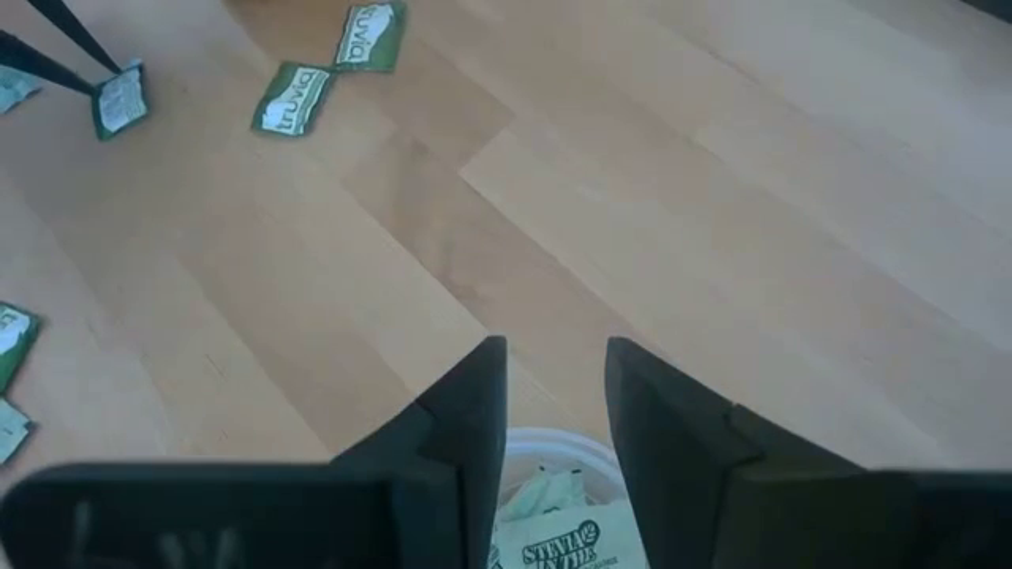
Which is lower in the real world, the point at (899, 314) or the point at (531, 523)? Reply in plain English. It's the point at (899, 314).
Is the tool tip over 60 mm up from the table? Yes
